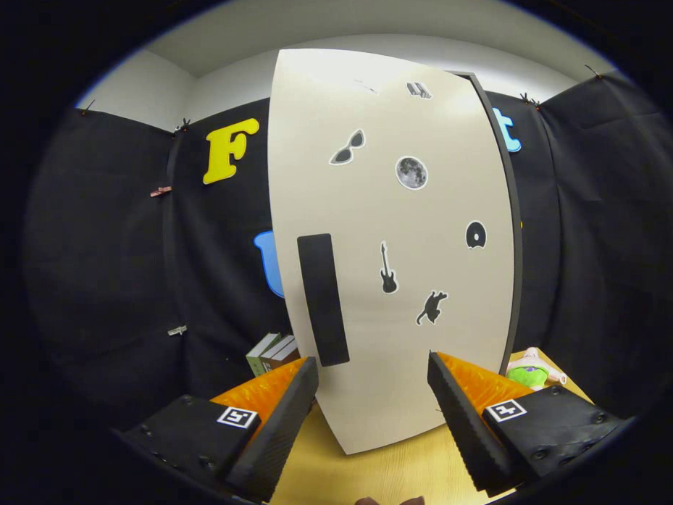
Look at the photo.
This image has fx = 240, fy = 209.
Which is the more faraway one, pixel column 237, row 310 or pixel column 312, row 418?
Pixel column 237, row 310

Which is the more faraway one, the green-and-pink plush toy at column 529, row 370 or pixel column 566, row 326?
Pixel column 566, row 326

Which is the more faraway one, pixel column 326, row 427 or pixel column 566, row 256?
Pixel column 566, row 256

